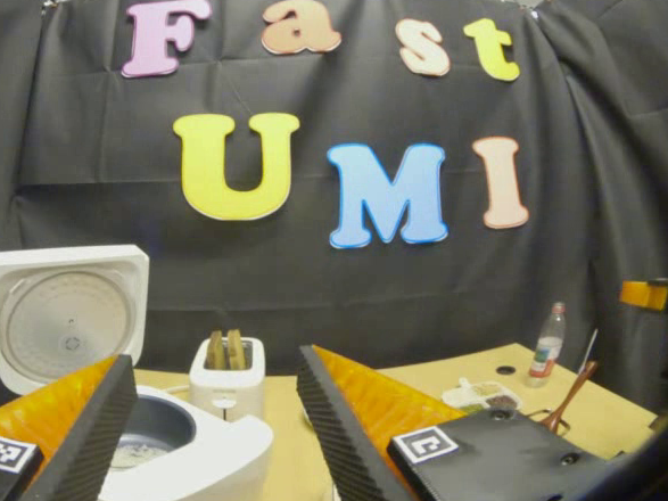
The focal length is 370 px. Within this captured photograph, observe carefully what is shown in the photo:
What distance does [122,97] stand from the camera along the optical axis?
2.905 ft

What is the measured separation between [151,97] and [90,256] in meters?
0.768

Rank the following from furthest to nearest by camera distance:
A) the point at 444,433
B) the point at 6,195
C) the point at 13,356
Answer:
the point at 6,195 → the point at 13,356 → the point at 444,433

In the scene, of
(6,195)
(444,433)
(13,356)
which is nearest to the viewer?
(444,433)

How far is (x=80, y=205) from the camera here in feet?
2.841

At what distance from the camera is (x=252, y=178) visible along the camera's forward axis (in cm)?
96.6

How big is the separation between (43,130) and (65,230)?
41.1cm

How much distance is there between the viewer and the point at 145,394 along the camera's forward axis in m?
0.512

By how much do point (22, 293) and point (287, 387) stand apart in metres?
0.714

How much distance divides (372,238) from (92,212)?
822 millimetres

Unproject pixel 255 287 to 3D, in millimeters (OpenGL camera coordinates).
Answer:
(-213, -119, -992)

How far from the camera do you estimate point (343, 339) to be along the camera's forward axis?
41.78 inches

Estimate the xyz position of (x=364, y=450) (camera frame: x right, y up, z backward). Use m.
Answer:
(0.014, -0.063, -0.089)

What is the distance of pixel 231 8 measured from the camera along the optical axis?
93.2 centimetres

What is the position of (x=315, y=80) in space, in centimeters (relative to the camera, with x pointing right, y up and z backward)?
(-2.4, 56.4, -97.7)

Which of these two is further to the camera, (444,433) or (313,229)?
(313,229)

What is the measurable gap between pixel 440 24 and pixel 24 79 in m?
1.525

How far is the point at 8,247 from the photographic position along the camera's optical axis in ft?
2.599

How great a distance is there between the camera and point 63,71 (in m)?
0.839

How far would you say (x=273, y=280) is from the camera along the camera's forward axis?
3.283ft

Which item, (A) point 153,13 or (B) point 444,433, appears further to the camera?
(A) point 153,13

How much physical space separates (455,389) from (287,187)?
75.8 cm
